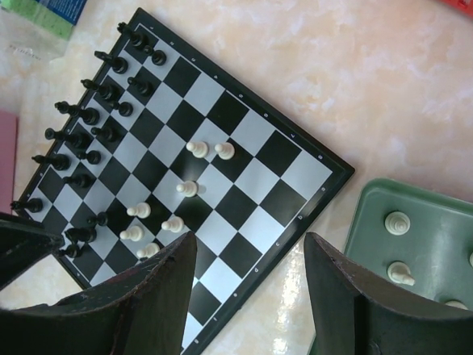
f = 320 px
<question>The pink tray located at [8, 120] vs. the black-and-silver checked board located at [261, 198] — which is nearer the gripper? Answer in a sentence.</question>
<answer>The answer is the black-and-silver checked board.</answer>
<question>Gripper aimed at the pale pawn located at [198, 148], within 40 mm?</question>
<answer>Nope</answer>
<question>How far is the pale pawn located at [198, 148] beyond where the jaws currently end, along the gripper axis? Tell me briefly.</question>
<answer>141 mm forward.</answer>
